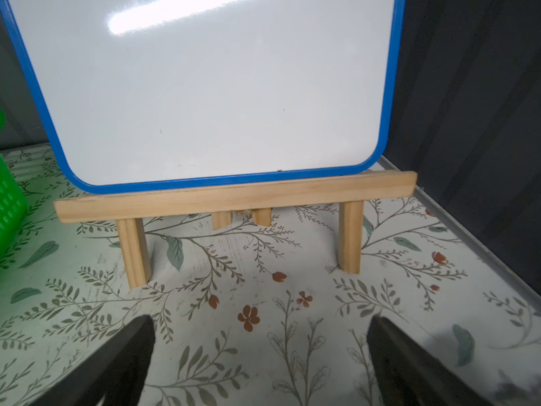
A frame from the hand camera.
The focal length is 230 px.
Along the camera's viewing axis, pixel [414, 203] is 27 centimeters out.
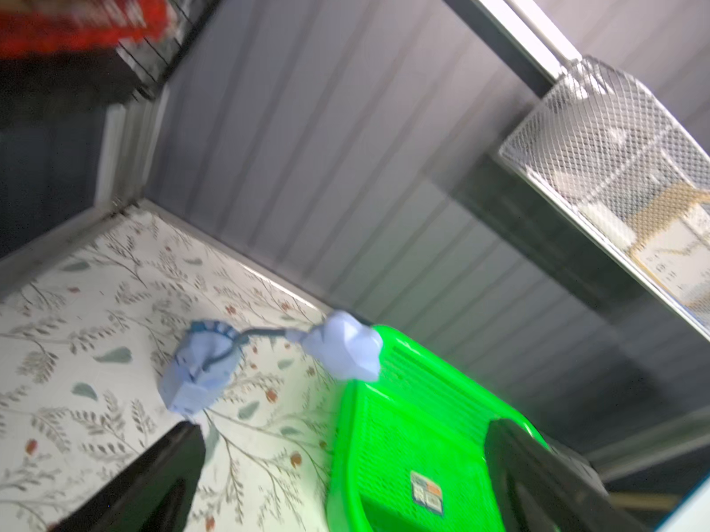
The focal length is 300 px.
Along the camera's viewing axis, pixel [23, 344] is 26 centimeters out.
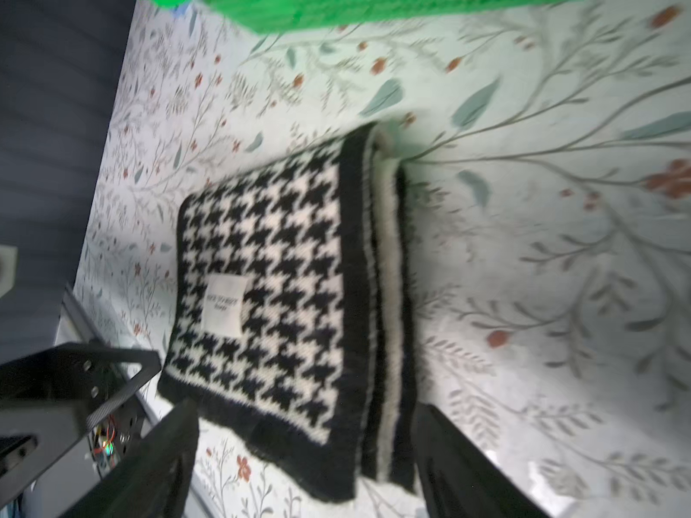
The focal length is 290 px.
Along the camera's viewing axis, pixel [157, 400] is 33 centimeters out.
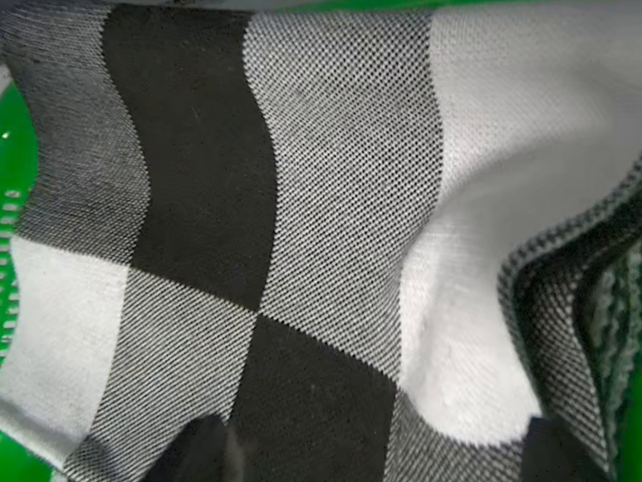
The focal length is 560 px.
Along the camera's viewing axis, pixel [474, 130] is 16 centimeters out.
